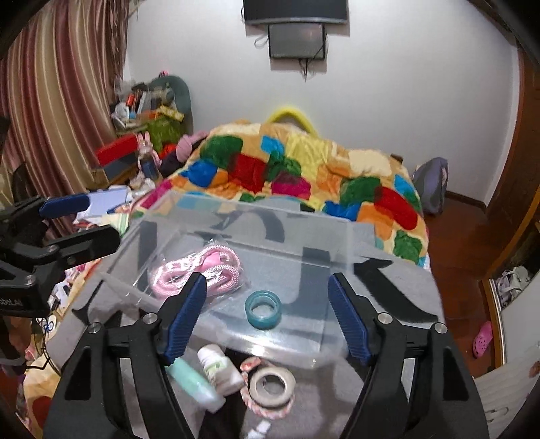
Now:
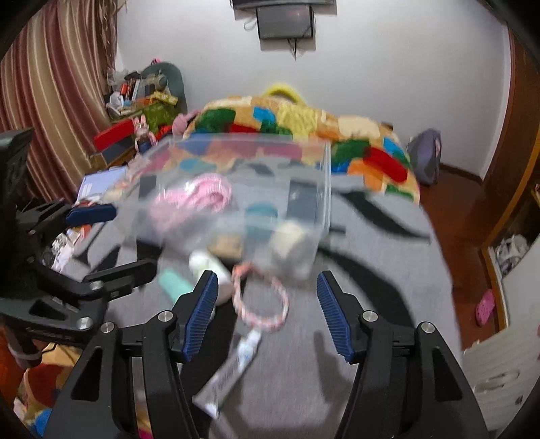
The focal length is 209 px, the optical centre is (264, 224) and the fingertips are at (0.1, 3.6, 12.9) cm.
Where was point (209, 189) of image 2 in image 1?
[216, 265]
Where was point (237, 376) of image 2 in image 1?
out of view
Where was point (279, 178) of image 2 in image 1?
[291, 246]
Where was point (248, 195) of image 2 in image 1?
[258, 267]
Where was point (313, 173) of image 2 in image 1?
[326, 241]
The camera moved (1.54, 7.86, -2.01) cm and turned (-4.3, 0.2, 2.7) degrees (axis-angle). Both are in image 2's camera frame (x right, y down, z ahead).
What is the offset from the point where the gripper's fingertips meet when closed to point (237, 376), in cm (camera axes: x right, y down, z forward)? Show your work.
In image 1: out of view, so can't triangulate
Estimated depth: about 12.8 cm
Right of the camera: about -2.1 cm
Down from the camera: about 11.7 cm
Offset = (right, down, depth) - fingertips = (-2.1, 11.7, 12.8) - (0.1, 3.6, 12.9) = (-2.2, 8.1, -0.1) cm
Between the fingers? no
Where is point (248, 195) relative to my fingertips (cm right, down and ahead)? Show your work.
In image 1: (258, 267)
Lens distortion: small
Corrected for the turn = (258, 267) rotated by (4.3, -0.2, -2.7) degrees = (259, 251)
Parallax in y = 251 - 195 = 56 px
Pixels from centre = 251 - 224 = 27 px
Depth = (focal length * move down - pixels from centre * move ahead) / parallax = (209 * 7.86 - 27 * (-2.01)) / 56 = (1642.74 - (-54.27)) / 56 = 1697.01 / 56 = 30.3 cm
Right of the camera = (x - centre x) * depth / focal length = (248 - 264) * 30.3 / 209 = -2.3 cm
Down from the camera = (y - centre y) * depth / focal length = (195 - 224) * 30.3 / 209 = -4.2 cm
Offset = (right, down, depth) - fingertips = (-2.3, -4.2, 30.3) - (0.1, 3.6, 12.9) = (-2.4, -7.8, 17.4) cm
Between the fingers? no
